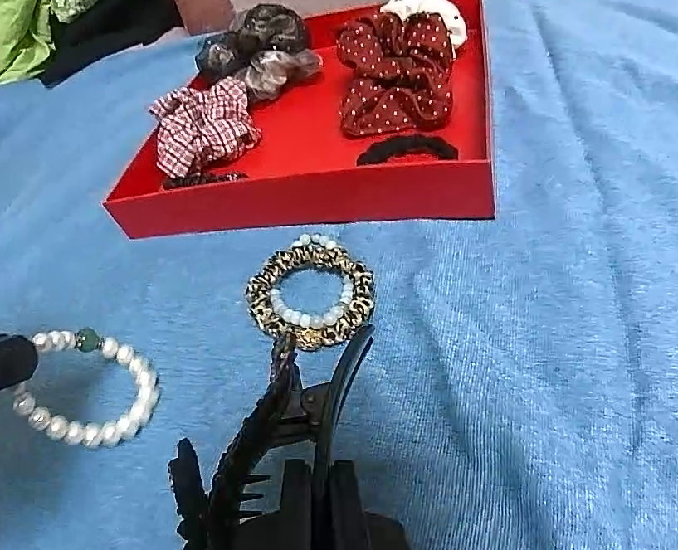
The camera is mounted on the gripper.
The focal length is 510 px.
**Question:** Quick one: the red tray located at column 304, row 199 or the black hair clip located at column 266, row 433, which is farther out from the camera?
**Answer:** The red tray, by depth.

**Question:** Is pixel column 414, row 532 nearer the camera than pixel column 431, row 65, or is it the reverse?
**Answer:** It looks like pixel column 414, row 532 is nearer.

**Question:** Which one is farther, camera-wise: pixel column 183, row 155 or pixel column 383, row 212?
**Answer:** Pixel column 183, row 155 is further.

